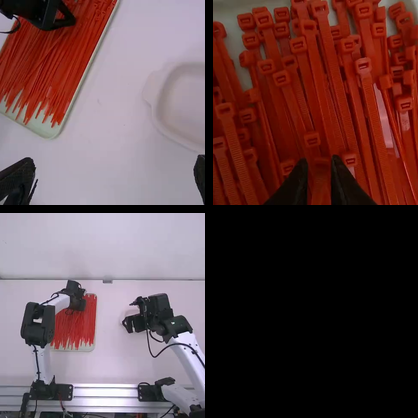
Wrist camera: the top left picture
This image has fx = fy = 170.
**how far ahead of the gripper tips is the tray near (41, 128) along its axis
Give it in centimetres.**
24.4

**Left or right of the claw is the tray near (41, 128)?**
left

